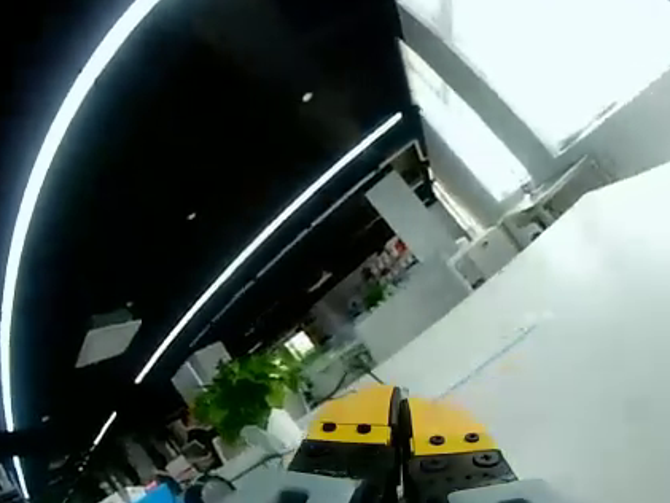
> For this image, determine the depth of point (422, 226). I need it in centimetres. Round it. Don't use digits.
five hundred thirty-seven centimetres
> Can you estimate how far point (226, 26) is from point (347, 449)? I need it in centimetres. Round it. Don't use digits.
two hundred forty-five centimetres
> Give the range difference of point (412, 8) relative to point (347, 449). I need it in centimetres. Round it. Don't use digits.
one hundred ninety centimetres
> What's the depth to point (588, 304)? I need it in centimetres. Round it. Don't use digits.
thirty-three centimetres
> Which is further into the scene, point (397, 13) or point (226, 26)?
point (397, 13)
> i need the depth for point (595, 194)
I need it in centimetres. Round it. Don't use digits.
seventy-four centimetres
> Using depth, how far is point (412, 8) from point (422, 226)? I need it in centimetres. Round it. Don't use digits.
three hundred seventy-nine centimetres
